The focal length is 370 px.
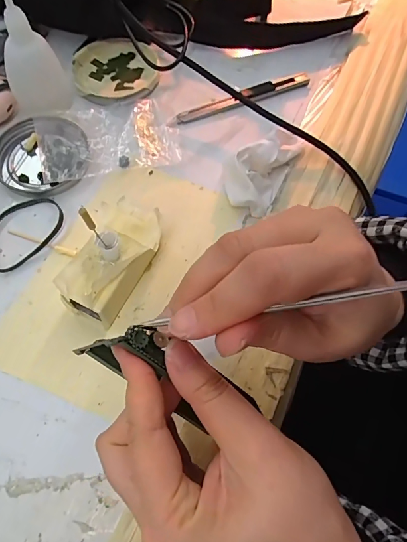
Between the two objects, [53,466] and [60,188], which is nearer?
[53,466]

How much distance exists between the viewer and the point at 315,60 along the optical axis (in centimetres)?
39.8

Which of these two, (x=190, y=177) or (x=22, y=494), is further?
(x=190, y=177)

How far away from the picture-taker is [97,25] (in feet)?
1.188

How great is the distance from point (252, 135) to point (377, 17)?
0.688 feet

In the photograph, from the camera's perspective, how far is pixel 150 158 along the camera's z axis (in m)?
0.315

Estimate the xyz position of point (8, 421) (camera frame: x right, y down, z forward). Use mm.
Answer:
(-125, 97, 220)

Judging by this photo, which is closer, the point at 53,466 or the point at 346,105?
the point at 53,466

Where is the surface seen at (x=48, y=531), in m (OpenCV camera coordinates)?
(-0.090, 0.152, 0.196)

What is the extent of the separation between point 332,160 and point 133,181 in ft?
0.536

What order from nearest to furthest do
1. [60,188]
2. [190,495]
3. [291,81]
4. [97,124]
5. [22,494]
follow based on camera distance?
[190,495] → [22,494] → [60,188] → [97,124] → [291,81]

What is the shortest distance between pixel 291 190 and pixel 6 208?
0.230 metres

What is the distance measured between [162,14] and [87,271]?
28.1cm

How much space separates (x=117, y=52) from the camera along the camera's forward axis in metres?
0.379

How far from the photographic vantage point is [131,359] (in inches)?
6.21

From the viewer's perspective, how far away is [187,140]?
0.332m

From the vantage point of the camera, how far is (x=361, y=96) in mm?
362

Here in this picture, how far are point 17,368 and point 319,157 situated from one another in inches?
11.16

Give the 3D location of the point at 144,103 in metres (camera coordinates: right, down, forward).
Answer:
(-0.055, -0.148, 0.345)

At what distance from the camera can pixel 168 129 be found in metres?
0.332

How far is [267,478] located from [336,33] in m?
0.435

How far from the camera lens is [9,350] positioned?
0.786ft

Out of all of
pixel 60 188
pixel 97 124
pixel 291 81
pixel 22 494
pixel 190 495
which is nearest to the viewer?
pixel 190 495
